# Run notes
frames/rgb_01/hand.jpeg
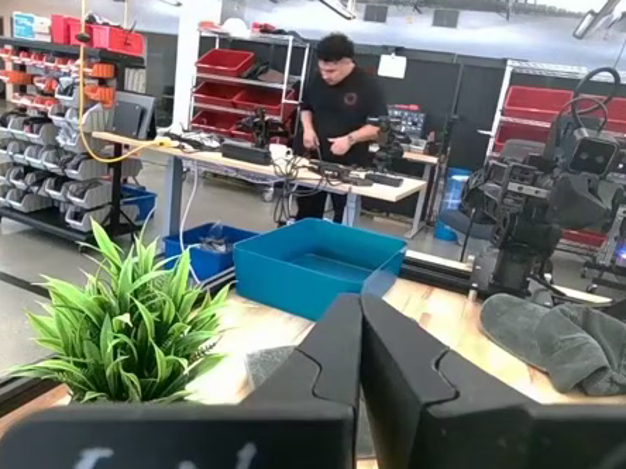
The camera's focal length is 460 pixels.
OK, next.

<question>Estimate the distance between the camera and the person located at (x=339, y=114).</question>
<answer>235 centimetres</answer>
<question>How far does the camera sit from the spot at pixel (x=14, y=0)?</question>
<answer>530 centimetres</answer>
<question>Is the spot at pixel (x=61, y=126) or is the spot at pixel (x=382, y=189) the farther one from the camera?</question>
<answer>the spot at pixel (x=61, y=126)</answer>
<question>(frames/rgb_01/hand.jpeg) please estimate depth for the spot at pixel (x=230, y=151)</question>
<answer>240 centimetres</answer>
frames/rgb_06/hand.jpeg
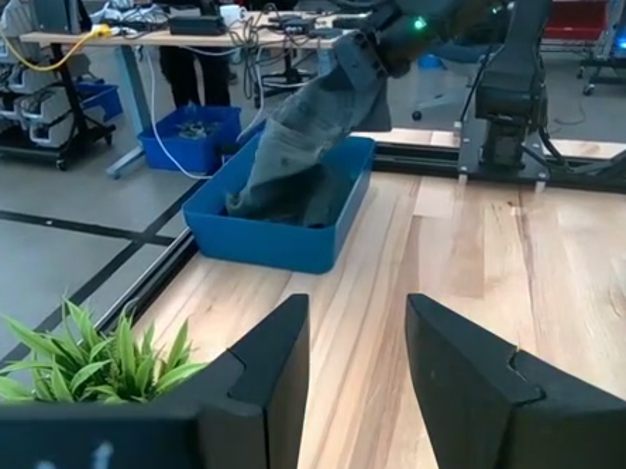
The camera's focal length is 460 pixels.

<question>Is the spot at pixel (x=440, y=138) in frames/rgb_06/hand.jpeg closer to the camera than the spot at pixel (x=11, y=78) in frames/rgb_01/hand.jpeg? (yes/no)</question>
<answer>yes</answer>
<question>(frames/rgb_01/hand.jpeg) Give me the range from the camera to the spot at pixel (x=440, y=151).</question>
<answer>368 centimetres</answer>
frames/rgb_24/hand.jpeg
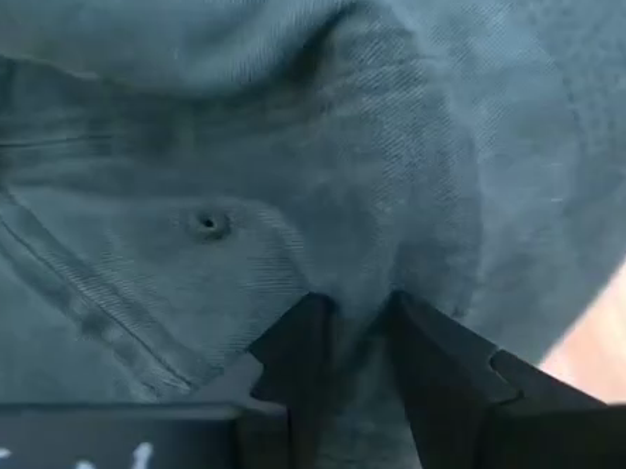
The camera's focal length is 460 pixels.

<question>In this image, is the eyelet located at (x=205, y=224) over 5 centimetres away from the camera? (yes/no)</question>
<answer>yes</answer>
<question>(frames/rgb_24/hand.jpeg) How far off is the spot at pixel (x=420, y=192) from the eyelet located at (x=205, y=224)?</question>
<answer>5 centimetres</answer>
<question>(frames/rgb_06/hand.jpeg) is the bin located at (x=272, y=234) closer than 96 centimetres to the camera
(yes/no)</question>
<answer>yes</answer>
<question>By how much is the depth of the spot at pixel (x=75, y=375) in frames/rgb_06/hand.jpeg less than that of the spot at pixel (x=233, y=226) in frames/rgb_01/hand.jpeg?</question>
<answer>310 centimetres</answer>
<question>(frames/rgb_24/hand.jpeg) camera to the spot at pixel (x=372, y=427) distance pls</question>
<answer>10 centimetres</answer>
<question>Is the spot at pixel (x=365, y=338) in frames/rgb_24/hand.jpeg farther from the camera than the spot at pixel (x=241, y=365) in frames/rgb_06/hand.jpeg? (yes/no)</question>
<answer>yes</answer>
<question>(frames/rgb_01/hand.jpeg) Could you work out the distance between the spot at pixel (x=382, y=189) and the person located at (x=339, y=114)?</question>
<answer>52 centimetres</answer>
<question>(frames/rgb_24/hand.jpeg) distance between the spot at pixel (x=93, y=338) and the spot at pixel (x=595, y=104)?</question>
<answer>13 centimetres</answer>
